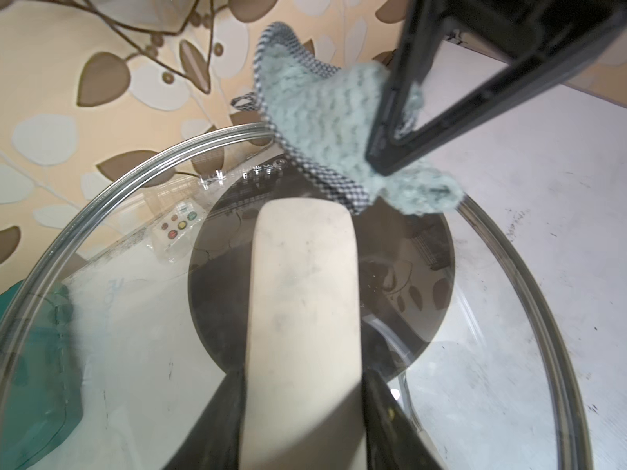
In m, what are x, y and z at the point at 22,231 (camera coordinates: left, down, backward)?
(0.476, -0.005, -0.411)

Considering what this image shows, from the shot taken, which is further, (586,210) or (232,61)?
(232,61)

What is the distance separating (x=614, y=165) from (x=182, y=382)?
674 millimetres

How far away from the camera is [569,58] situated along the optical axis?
7.6 centimetres

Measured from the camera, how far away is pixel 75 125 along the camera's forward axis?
0.367 m

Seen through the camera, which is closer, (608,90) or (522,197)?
(522,197)

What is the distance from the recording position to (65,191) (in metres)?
0.410

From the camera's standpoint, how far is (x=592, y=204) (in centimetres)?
37.1

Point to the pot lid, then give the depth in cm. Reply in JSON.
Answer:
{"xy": [111, 324], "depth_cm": 40.4}

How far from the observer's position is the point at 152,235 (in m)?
0.472

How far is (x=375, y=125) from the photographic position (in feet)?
0.399

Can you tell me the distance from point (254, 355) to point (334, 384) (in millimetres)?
28

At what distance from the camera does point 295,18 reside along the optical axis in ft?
1.469

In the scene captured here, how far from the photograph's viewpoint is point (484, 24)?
3.66 inches

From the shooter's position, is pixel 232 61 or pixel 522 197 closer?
pixel 522 197

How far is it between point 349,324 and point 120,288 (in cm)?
48.5

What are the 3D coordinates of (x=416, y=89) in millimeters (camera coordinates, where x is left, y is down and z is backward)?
(-44, -59, -114)

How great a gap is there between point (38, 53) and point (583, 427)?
1.937 ft

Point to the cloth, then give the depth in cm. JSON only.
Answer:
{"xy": [319, 118], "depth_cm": 13.3}
